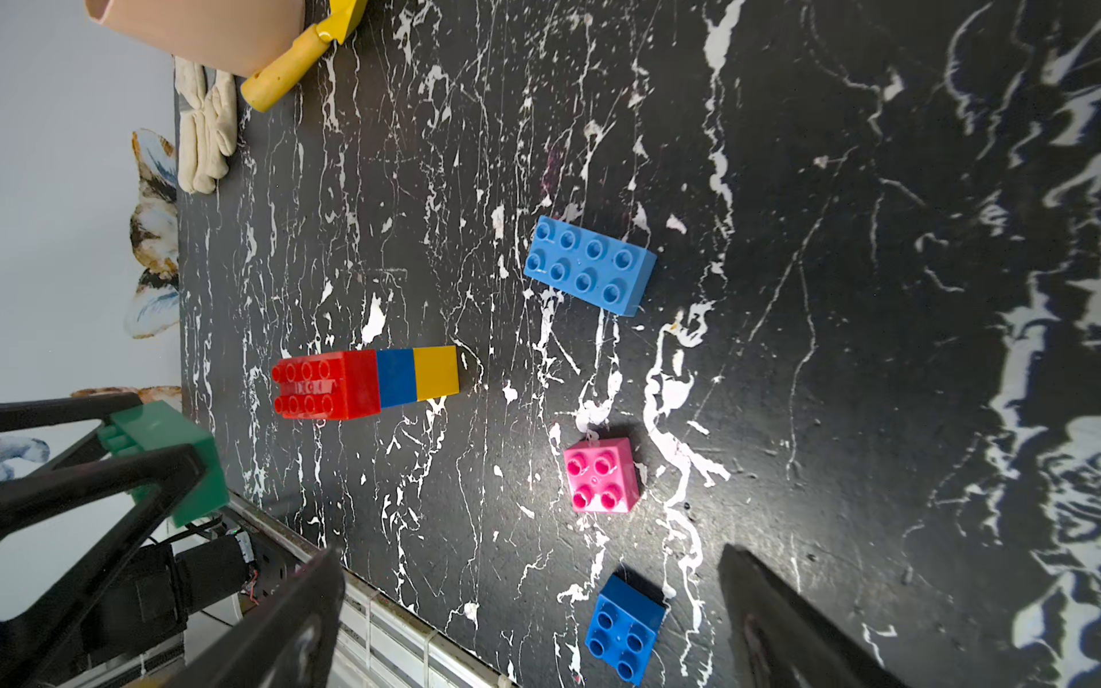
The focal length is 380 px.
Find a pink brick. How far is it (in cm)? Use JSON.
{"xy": [602, 479], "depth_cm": 19.7}
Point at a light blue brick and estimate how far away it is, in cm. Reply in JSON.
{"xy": [586, 264], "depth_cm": 19.7}
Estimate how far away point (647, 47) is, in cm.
19.5
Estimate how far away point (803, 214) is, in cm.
16.3
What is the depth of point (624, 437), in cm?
21.0
